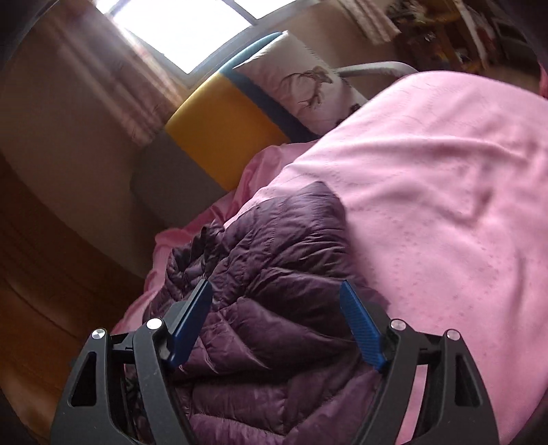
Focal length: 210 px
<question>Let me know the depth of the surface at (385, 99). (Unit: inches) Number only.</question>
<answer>11.9</answer>
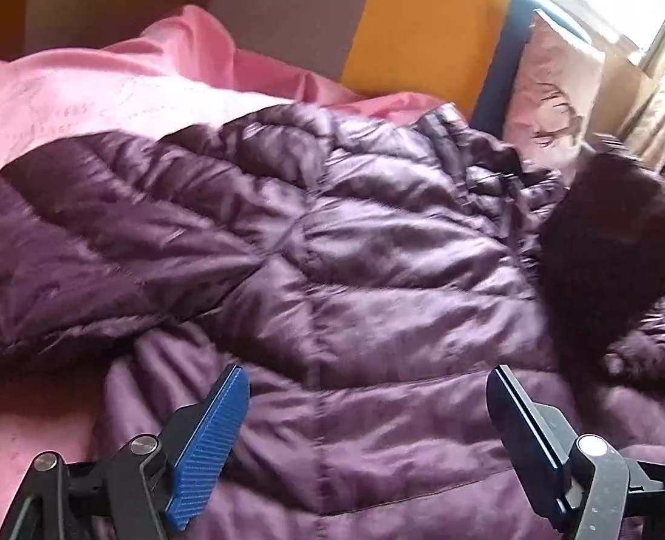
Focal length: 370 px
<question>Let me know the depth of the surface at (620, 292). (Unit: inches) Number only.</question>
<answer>6.7</answer>
